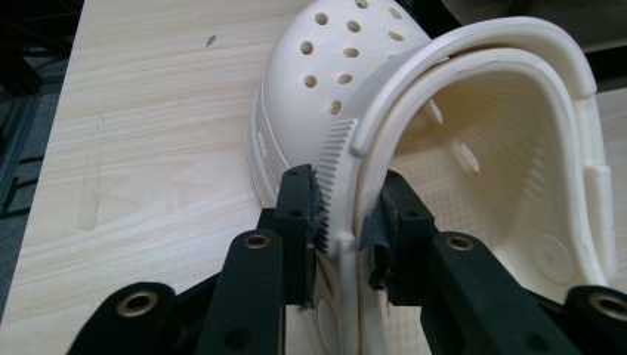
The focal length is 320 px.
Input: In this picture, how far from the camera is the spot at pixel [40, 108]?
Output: approx. 111.4 centimetres
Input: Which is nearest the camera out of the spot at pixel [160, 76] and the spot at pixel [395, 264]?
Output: the spot at pixel [395, 264]
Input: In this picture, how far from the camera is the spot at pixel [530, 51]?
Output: approx. 9.4 centimetres
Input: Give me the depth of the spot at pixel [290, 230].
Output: approx. 7.6 centimetres
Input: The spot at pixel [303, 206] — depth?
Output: approx. 8.1 centimetres
